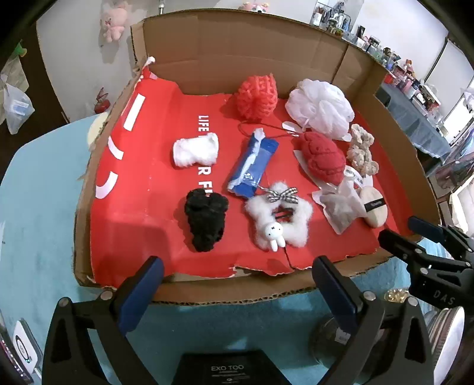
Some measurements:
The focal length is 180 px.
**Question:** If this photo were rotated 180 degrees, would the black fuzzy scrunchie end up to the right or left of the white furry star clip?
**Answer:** Right.

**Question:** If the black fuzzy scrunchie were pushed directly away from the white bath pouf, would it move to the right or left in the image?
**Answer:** Left.

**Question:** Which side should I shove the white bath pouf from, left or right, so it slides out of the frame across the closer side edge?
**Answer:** Left.

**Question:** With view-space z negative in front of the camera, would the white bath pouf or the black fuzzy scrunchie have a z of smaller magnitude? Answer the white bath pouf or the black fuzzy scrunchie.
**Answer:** The black fuzzy scrunchie.

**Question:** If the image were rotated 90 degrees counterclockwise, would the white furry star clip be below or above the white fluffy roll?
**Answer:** Above.

